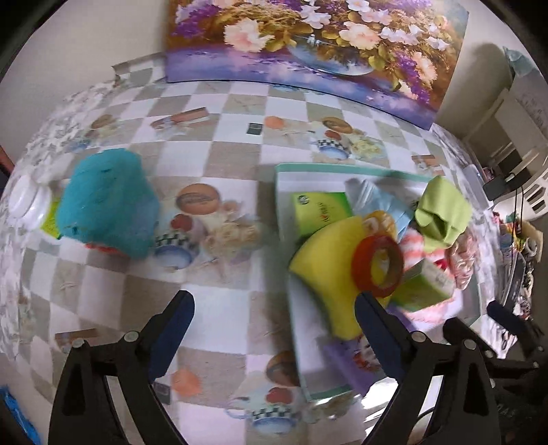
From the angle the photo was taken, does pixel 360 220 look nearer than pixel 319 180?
Yes

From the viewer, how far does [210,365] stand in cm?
16.1

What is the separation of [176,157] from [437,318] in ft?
1.31

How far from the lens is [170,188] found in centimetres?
21.9

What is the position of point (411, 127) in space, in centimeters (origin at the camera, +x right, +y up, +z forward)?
(30.2, 23.5, 33.9)

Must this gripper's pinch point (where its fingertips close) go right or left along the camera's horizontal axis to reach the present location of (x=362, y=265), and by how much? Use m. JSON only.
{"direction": "right", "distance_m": 0.069}

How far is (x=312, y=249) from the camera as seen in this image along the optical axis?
157 millimetres

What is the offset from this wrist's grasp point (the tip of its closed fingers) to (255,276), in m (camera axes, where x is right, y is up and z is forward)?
(-0.017, -0.004, 0.067)

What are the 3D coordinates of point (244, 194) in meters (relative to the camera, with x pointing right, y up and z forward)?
(-0.032, 0.044, 0.227)

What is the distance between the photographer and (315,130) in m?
0.28

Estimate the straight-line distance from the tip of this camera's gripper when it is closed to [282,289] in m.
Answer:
0.07

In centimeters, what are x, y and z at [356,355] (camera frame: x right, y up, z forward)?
(7.3, -10.5, 15.2)

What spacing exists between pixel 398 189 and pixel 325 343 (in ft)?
0.75

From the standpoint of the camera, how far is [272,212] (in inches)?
8.79

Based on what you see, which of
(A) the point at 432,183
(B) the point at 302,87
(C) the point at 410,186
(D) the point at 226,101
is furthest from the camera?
(B) the point at 302,87

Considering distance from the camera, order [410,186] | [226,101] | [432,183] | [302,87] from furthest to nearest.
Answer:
[302,87] → [226,101] → [410,186] → [432,183]

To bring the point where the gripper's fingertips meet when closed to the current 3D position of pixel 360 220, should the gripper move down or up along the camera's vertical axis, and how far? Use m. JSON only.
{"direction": "up", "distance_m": 0.047}

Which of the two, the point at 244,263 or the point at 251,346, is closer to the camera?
the point at 251,346

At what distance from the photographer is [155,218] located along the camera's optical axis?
0.20 m

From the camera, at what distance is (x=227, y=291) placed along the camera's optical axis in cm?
18.8

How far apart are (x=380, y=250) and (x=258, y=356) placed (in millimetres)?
147

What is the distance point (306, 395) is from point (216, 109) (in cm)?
37.5

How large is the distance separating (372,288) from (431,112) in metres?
0.46

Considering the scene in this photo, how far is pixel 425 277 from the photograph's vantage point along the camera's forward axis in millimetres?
142

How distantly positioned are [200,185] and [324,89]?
0.994ft

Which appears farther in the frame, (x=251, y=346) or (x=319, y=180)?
(x=319, y=180)

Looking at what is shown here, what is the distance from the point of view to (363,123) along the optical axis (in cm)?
30.8
